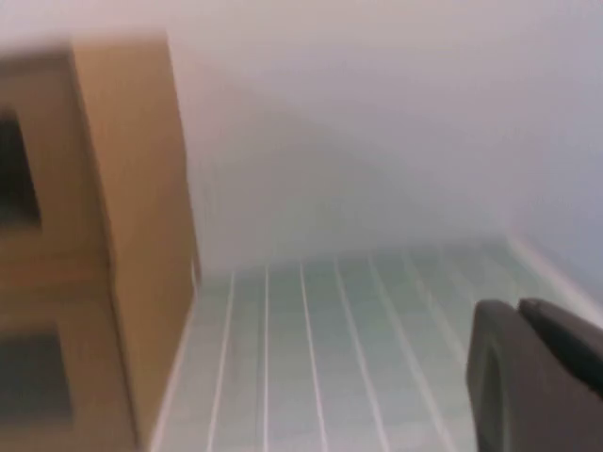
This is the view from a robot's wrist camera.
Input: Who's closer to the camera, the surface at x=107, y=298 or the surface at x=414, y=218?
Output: the surface at x=107, y=298
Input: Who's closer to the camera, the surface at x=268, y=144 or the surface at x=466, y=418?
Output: the surface at x=466, y=418
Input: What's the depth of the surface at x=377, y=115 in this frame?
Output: 0.683m
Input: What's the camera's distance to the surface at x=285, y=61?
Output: 0.657m
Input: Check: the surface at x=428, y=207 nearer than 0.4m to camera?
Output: no
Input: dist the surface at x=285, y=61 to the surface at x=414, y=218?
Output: 0.253m
